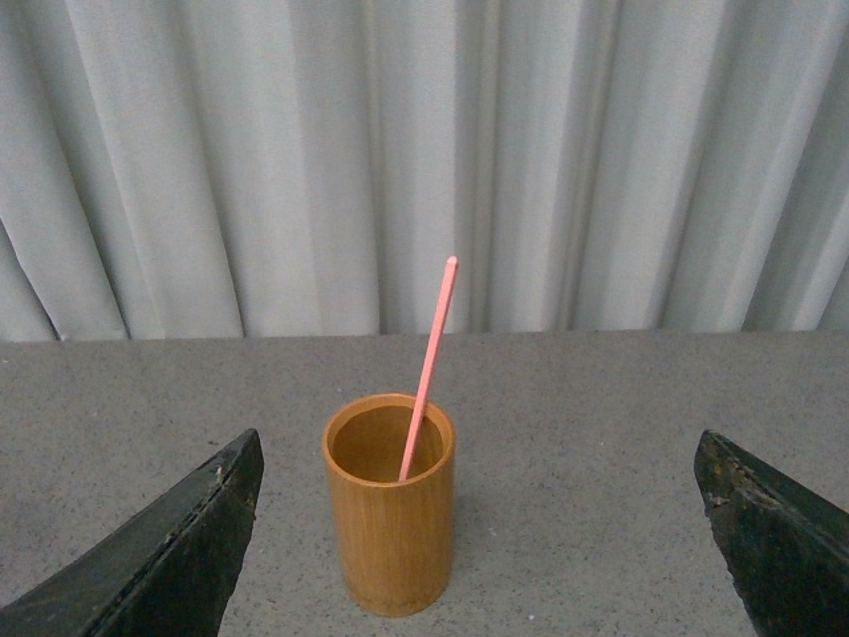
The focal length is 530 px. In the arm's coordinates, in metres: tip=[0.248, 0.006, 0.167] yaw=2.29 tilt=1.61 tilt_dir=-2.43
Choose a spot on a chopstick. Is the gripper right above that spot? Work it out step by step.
Chopstick: pixel (433, 358)
Spot straight below the gripper: below the picture
Error right in the picture ≈ -0.005 m
Error up in the picture ≈ 0.211 m
Picture right, in the arm's axes = (cos(yaw), sin(yaw)) = (cos(2.29), sin(2.29)) = (-0.659, 0.752)
Picture up, in the arm's axes = (-sin(yaw), cos(yaw)) = (-0.752, -0.659)
Move = error right × picture right + error up × picture up = -0.005 × (-0.659, 0.752) + 0.211 × (-0.752, -0.659) = (-0.155, -0.143) m
Goal = tip + move = (0.248, 0.006) + (-0.155, -0.143) = (0.093, -0.137) m
Distance to move = √((-0.155)² + (-0.143)²) = 0.211 m
Lined up (within 0.02 m)? 0.211 ≥ 0.02, so no
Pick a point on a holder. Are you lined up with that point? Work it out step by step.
Holder: pixel (389, 504)
Spot straight below the gripper: below the picture
Error right in the picture ≈ -0.032 m
Error up in the picture ≈ 0.134 m
Picture right, in the arm's axes = (cos(yaw), sin(yaw)) = (cos(2.29), sin(2.29)) = (-0.659, 0.752)
Picture up, in the arm's axes = (-sin(yaw), cos(yaw)) = (-0.752, -0.659)
Move = error right × picture right + error up × picture up = -0.032 × (-0.659, 0.752) + 0.134 × (-0.752, -0.659) = (-0.080, -0.112) m
Goal = tip + move = (0.248, 0.006) + (-0.080, -0.112) = (0.168, -0.106) m
Distance to move = √((-0.080)² + (-0.112)²) = 0.138 m
Lined up (within 0.02 m)? 0.138 ≥ 0.02, so no
